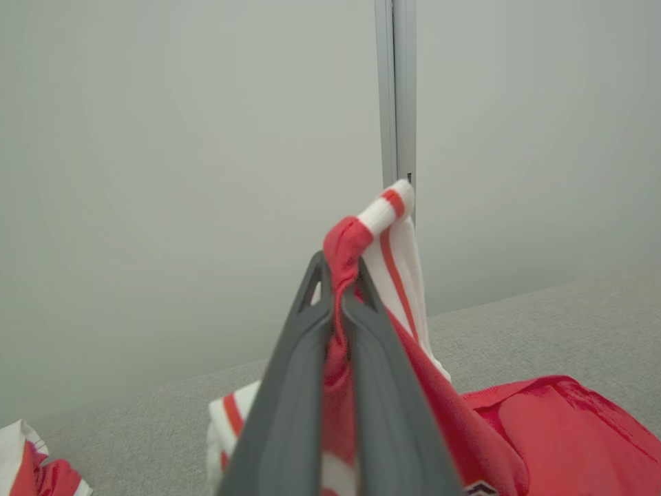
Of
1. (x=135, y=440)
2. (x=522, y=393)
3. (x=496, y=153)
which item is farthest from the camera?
(x=496, y=153)

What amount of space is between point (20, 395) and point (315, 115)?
780 millimetres

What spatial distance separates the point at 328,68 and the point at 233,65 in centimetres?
14.9

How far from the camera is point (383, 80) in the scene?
0.57m

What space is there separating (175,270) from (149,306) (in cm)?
8.9

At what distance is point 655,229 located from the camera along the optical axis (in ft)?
2.61

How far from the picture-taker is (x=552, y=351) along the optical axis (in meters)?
0.36

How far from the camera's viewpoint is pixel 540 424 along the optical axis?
0.26 meters

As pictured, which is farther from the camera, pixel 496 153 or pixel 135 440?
pixel 496 153

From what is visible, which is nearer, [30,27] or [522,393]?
[522,393]

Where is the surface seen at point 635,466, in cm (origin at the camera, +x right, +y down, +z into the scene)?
(22.1, 15.9, 22.7)

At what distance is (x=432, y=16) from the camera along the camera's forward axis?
0.54m

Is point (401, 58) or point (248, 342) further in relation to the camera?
point (248, 342)

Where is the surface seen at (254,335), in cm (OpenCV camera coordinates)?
(-15.4, 18.1, 70.3)

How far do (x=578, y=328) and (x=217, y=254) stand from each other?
564 mm

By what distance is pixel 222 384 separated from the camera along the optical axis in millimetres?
399

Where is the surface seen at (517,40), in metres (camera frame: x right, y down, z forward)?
(0.336, -0.373, 0.573)

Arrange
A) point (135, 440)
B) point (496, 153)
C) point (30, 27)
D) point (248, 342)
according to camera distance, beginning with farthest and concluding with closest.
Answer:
point (248, 342) → point (496, 153) → point (30, 27) → point (135, 440)

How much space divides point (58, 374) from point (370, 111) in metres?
0.77

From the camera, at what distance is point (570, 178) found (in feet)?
2.29

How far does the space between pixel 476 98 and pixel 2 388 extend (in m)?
1.05

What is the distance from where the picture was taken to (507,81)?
598 millimetres

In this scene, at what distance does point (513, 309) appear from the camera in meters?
0.45
